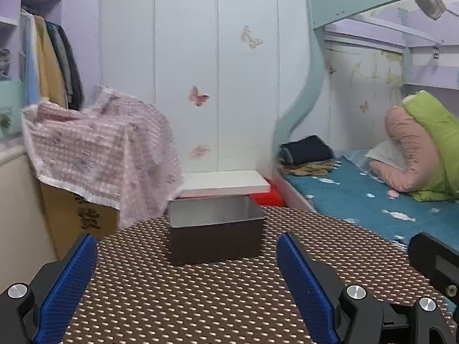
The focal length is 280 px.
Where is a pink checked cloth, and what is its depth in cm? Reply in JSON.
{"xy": [112, 153], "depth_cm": 100.2}
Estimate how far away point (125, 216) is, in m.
0.977
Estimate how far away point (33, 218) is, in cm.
104.3
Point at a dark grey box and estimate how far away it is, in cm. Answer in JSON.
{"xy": [213, 227], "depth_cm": 38.5}
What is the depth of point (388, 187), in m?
1.305
